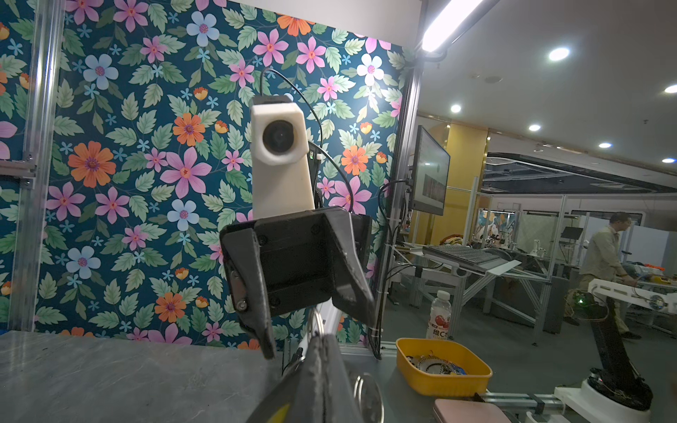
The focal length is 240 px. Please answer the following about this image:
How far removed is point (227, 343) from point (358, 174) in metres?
0.65

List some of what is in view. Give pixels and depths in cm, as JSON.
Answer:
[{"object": "yellow tub", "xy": [439, 385], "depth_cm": 59.7}, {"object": "bottle", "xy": [439, 318], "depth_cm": 81.6}]

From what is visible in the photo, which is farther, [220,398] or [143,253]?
[143,253]

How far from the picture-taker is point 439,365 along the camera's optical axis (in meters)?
0.71

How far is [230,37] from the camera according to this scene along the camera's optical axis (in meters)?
0.68

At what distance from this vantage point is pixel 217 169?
0.71 m

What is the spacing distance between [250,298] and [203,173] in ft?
2.18

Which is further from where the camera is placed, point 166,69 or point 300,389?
point 166,69

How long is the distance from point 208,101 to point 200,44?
148mm

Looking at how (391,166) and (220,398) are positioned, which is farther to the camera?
(391,166)

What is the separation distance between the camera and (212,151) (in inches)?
27.72

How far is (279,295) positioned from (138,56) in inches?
32.58

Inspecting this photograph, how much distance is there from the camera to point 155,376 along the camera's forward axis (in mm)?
543

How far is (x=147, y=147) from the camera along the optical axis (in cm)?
68.2

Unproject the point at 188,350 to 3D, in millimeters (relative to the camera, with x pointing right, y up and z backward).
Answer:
(-373, -348, -646)

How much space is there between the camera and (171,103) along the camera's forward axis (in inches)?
26.77

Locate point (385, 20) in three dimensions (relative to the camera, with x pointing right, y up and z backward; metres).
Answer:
(0.215, 0.639, -0.833)

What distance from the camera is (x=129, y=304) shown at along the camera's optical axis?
27.74 inches
